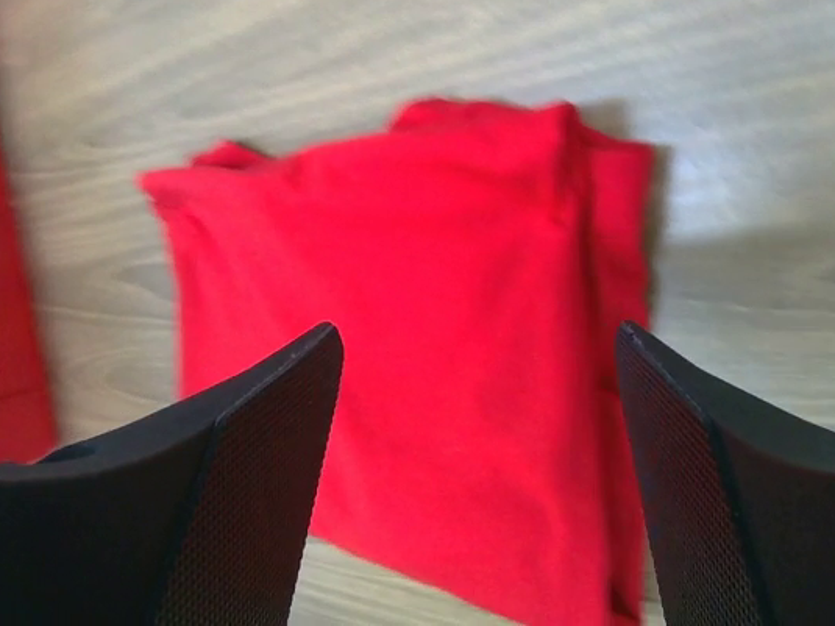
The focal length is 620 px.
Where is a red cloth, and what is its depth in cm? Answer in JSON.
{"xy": [465, 242], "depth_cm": 23.0}
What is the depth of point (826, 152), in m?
0.18
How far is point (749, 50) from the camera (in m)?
0.19
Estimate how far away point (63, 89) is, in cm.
41.6
